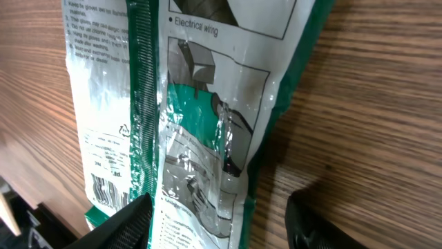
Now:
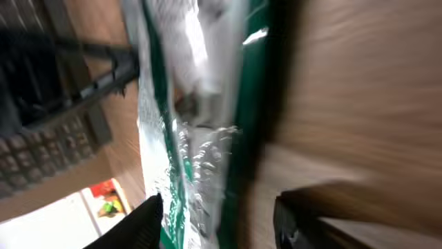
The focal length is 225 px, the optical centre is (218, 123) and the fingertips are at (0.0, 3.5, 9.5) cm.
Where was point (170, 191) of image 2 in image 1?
[130, 159]
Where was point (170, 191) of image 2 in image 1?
[130, 159]
